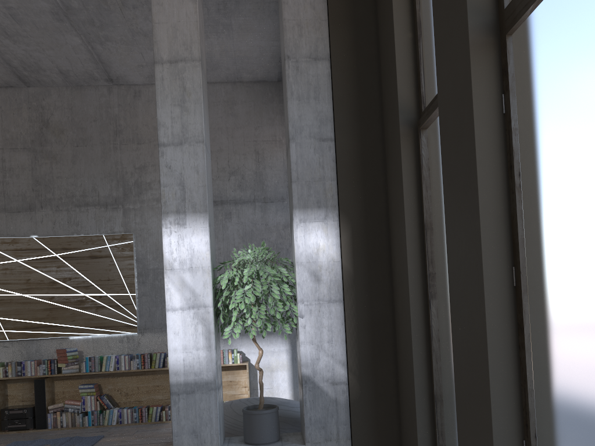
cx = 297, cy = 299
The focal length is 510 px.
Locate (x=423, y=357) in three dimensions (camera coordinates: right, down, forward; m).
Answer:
(1.00, 0.46, 4.03)

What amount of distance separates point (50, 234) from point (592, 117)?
294 inches

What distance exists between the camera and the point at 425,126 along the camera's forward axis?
3.95 meters

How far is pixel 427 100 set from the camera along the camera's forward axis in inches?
157

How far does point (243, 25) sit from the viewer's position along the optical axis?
20.8 feet

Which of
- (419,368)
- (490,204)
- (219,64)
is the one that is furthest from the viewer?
(219,64)

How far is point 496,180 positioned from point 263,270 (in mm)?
2237

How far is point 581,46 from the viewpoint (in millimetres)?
2095

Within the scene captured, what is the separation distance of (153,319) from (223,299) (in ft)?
11.7

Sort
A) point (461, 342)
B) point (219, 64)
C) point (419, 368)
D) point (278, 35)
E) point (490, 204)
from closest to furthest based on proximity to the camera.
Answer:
1. point (490, 204)
2. point (461, 342)
3. point (419, 368)
4. point (278, 35)
5. point (219, 64)

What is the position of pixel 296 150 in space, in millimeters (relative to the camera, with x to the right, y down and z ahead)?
(-8, -1326, 4512)

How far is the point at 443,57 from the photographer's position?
120 inches

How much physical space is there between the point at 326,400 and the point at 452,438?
1.14 meters

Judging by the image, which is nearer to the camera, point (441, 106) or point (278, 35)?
point (441, 106)

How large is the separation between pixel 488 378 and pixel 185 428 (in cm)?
272

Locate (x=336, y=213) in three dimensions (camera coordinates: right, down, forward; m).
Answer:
(0.34, -0.77, 4.52)

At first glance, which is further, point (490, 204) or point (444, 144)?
point (444, 144)

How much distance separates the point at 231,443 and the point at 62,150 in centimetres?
555

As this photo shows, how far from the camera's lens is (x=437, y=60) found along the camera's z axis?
3.16 m

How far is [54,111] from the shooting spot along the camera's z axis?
25.3 ft

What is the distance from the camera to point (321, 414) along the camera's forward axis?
4477 millimetres

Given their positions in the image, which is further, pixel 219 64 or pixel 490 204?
pixel 219 64

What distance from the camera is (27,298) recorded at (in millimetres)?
7535
